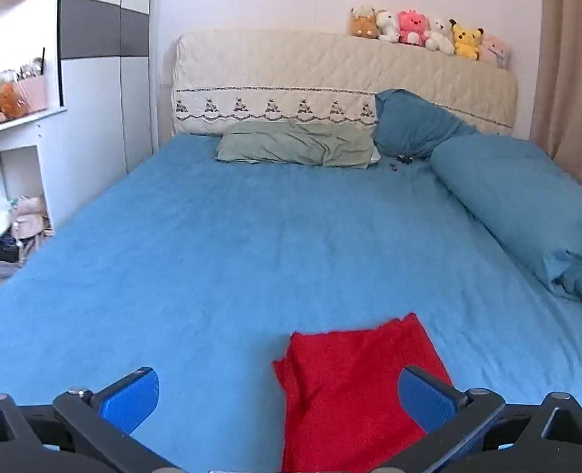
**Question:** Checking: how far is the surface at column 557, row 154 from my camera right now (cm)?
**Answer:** 119.7

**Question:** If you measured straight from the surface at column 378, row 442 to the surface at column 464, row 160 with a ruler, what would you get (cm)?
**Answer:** 106.8

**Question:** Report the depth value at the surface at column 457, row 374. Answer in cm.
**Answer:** 48.2

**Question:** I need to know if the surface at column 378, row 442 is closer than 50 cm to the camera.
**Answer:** Yes

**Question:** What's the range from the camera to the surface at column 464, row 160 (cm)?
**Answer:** 115.5

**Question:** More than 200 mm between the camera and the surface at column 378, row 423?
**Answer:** Yes

